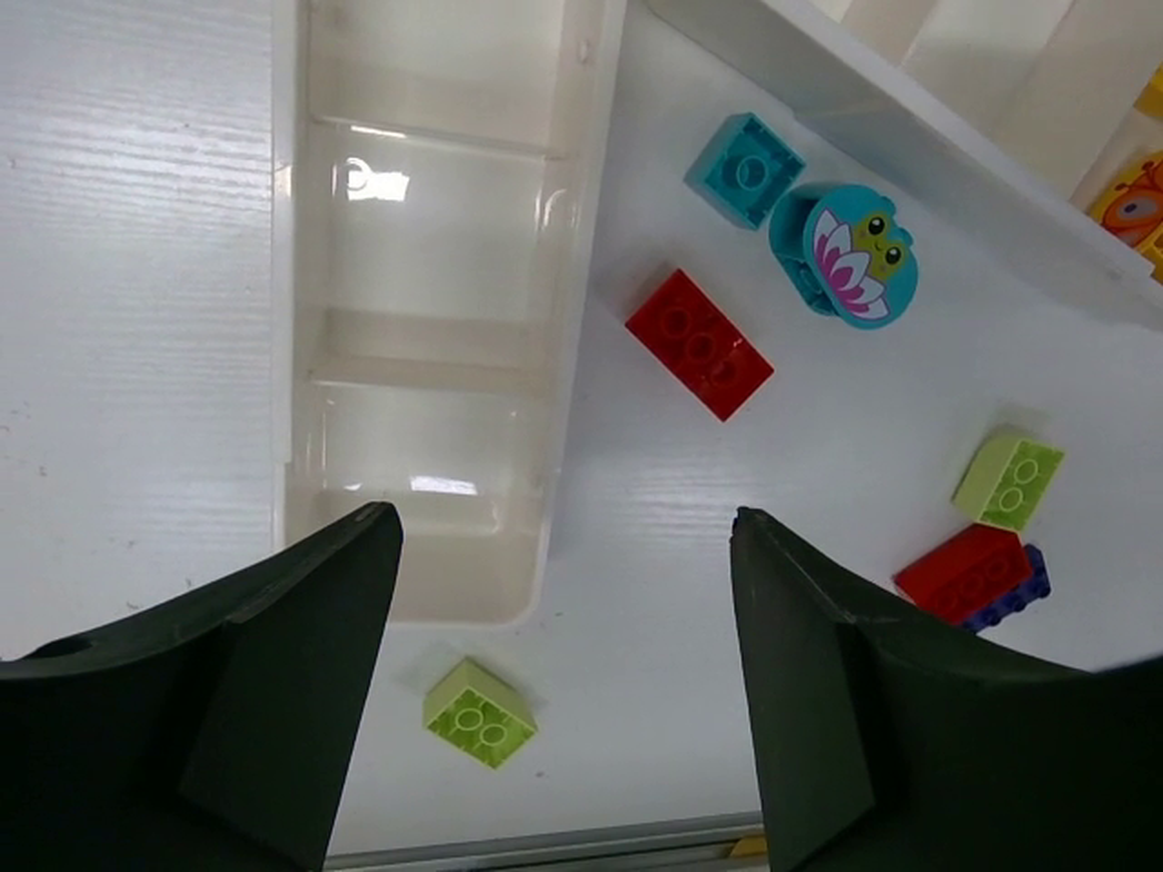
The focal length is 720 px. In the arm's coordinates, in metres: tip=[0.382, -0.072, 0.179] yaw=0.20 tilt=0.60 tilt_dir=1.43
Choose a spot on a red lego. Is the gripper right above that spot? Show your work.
Red lego: pixel (680, 326)
Going straight down, the gripper lands at: (485, 363)
Gap right in the image: about 0.078 m
Gap up in the image: about 0.016 m
Image right, in the arm's axes = (cos(yaw), sin(yaw)) = (cos(0.20), sin(0.20)) = (0.980, 0.199)
Image up, in the arm's axes = (-sin(yaw), cos(yaw)) = (-0.199, 0.980)
Move = gap right * image right + gap up * image up = 0.078 * (0.980, 0.199) + 0.016 * (-0.199, 0.980) = (0.073, 0.031) m
Target = tip + move = (0.382, -0.072) + (0.073, 0.031) = (0.455, -0.041) m
Distance to move = sqrt(0.073^2 + 0.031^2) = 0.079 m
Lined up (within 0.02 m)? 0.079 >= 0.02, so no
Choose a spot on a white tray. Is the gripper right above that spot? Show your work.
White tray: pixel (455, 118)
Going straight down, the gripper lands at: (485, 363)
Gap right in the image: about -0.009 m
Gap up in the image: about 0.094 m
Image right, in the arm's axes = (cos(yaw), sin(yaw)) = (cos(0.20), sin(0.20)) = (0.980, 0.199)
Image up, in the arm's axes = (-sin(yaw), cos(yaw)) = (-0.199, 0.980)
Move = gap right * image right + gap up * image up = -0.009 * (0.980, 0.199) + 0.094 * (-0.199, 0.980) = (-0.028, 0.090) m
Target = tip + move = (0.382, -0.072) + (-0.028, 0.090) = (0.354, 0.018) m
Distance to move = sqrt((-0.028)^2 + 0.090^2) = 0.094 m
Lined up (within 0.02 m)? 0.094 >= 0.02, so no
